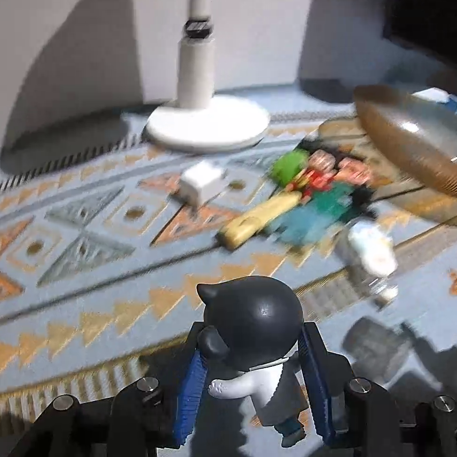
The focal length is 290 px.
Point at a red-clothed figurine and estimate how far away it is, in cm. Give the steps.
Location: (319, 174)
Edge pixels: (304, 169), (329, 189)
Size in pixels = √((329 − 304)² + (189 − 169)²) = 32 px
Actual size ≈ 2.9 cm
Depth = focal length × actual size / size in pixels = 290 × 2.9 / 32 = 26.3 cm
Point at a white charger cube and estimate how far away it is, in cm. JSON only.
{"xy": [201, 182], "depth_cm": 23.1}
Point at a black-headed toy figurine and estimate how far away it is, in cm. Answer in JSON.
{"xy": [251, 316], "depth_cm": 9.9}
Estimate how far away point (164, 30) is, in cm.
29.8
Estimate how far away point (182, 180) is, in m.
0.236
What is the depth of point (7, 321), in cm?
15.4
